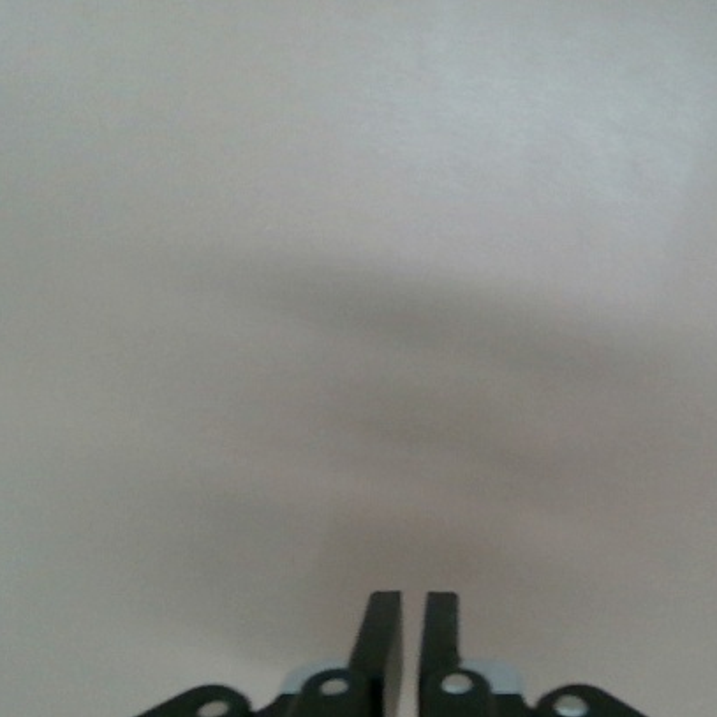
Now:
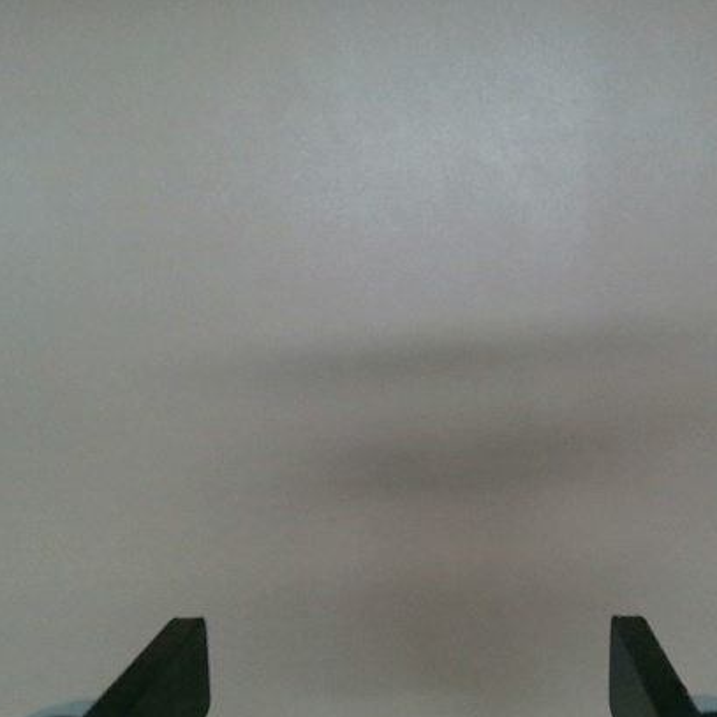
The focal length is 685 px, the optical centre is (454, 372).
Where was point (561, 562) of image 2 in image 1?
[522, 596]
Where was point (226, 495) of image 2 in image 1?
[183, 422]
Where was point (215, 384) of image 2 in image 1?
[205, 298]
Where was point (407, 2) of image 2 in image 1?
out of view
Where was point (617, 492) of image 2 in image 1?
[606, 541]
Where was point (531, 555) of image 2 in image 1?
[493, 580]
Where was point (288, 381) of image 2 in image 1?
[286, 318]
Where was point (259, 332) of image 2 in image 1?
[270, 255]
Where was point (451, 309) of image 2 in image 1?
[490, 293]
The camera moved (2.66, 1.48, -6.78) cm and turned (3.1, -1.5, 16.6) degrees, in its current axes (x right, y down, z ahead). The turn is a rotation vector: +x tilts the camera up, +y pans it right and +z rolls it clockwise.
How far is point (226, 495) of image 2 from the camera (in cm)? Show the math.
Same point in image 1: (183, 422)
Lens distortion: small
Without the rotation = (183, 422) rotated by (-3.1, 1.5, -16.6) degrees = (232, 531)
Shift in y = 531 - 495 = 36 px
Pixels from centre = 531 - 372 = 159 px
Depth = (focal length × move down - pixels from centre × move ahead) / shift = (685 × 1.48 - 159 × (-6.78)) / 36 = (1013.8 - (-1078.02)) / 36 = 2091.82 / 36 = 58.1 cm
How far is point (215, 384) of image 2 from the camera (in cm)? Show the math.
Same point in image 1: (205, 298)
Lens distortion: small
Without the rotation = (205, 298) rotated by (-3.1, 1.5, -16.6) degrees = (220, 406)
Shift in y = 406 - 384 = 22 px
Pixels from centre = 406 - 372 = 34 px
Depth = (focal length × move down - pixels from centre × move ahead) / shift = (685 × 1.48 - 34 × (-6.78)) / 22 = (1013.8 - (-230.52)) / 22 = 1244.32 / 22 = 56.6 cm
